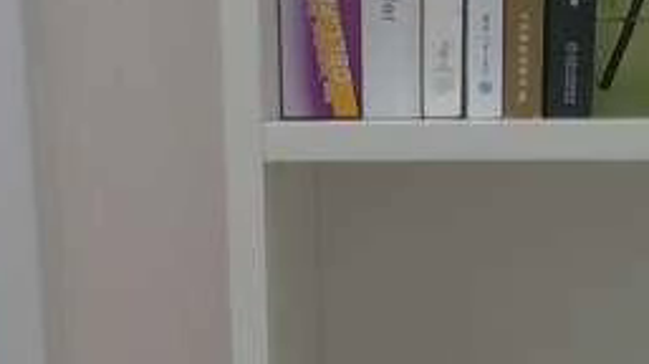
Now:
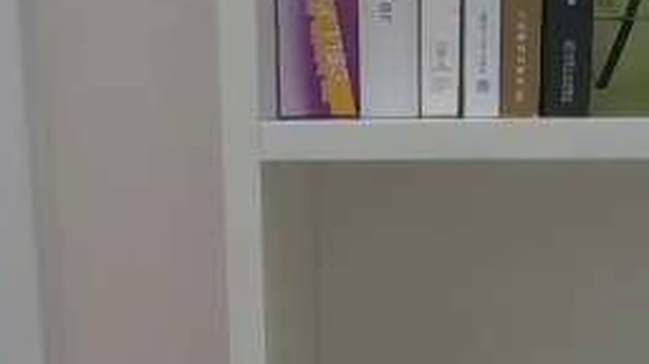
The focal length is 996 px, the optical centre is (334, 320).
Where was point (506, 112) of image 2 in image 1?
[508, 113]
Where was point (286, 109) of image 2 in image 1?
[289, 110]
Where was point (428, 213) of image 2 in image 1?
[429, 214]
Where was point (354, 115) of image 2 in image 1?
[357, 115]
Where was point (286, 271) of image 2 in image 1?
[288, 272]
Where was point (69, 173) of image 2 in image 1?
[71, 173]
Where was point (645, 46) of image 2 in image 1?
[647, 47]
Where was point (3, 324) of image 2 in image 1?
[6, 325]
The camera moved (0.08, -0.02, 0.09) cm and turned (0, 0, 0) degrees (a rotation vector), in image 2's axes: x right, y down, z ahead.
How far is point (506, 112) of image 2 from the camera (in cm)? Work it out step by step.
Match in image 1: (508, 113)
Lens distortion: small
Corrected for the turn = (508, 113) rotated by (0, 0, 0) degrees = (508, 113)
Parallax in x = 508 - 506 = 2 px, too small to triangulate
Estimated depth ~ 50.4 cm
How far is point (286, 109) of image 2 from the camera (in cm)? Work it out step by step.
Match in image 1: (289, 110)
Lens distortion: small
Corrected for the turn = (289, 110) rotated by (0, 0, 0) degrees = (289, 110)
Parallax in x = 289 - 286 = 3 px, too small to triangulate
Estimated depth ~ 52.2 cm
